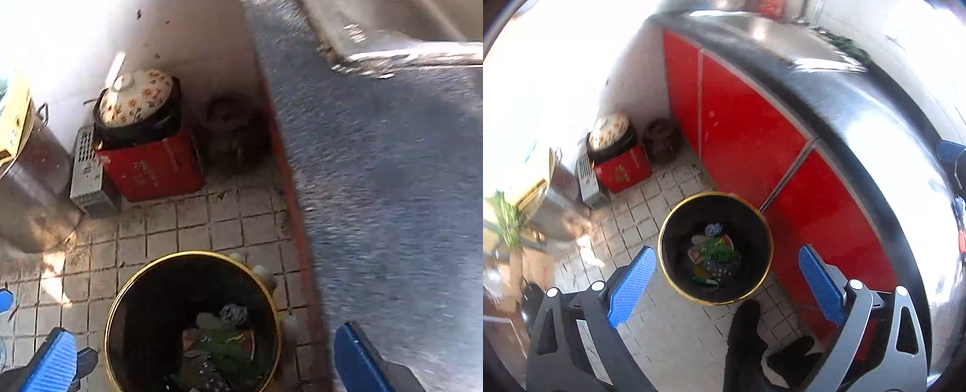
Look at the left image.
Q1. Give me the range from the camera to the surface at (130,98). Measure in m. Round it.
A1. Close to 0.96 metres.

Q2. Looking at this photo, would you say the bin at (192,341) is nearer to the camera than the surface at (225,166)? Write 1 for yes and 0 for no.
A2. 1

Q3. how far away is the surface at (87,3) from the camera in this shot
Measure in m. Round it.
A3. Its depth is about 0.85 metres.

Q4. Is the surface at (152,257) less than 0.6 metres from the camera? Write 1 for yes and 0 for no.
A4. 0

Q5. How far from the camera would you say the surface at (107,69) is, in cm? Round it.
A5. About 105 centimetres.

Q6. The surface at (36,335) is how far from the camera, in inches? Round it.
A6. Close to 39 inches.

